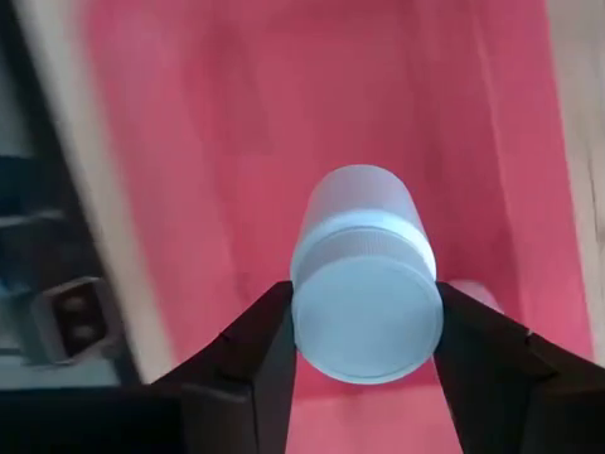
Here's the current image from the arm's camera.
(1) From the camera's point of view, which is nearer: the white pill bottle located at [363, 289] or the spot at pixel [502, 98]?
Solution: white pill bottle located at [363, 289]
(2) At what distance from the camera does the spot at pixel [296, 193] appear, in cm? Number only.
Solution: 24.3
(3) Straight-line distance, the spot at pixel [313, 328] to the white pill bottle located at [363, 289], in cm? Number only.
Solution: 1.5
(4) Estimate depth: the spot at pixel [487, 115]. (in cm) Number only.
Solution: 21.2
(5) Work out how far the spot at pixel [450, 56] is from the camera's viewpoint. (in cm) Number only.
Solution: 21.1
